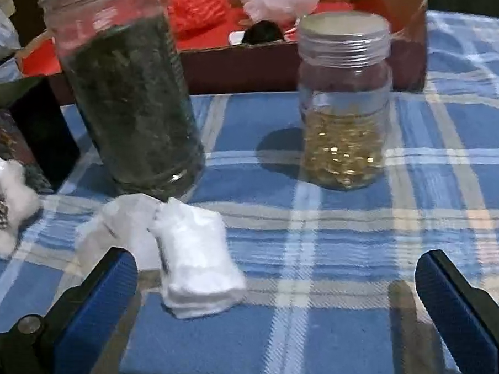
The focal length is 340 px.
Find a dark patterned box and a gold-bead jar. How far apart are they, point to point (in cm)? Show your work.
Dark patterned box: at (17, 120), depth ≈ 15.4 cm
Gold-bead jar: at (346, 80), depth ≈ 13.6 cm
Gap in the image plane ≈ 17.7 cm
Depth gap = 15.4 − 13.6 = 1.8 cm
Straight-line distance = √(gap in the image plane² + depth gap²) = √(17.7² + 1.8²) = 17.8 cm
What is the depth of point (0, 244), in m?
0.140
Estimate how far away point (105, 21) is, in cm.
11.6
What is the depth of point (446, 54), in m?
0.280
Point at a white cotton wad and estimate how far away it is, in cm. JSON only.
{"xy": [201, 277], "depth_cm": 11.4}
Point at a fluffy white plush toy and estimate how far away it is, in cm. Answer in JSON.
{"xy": [5, 202], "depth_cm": 14.8}
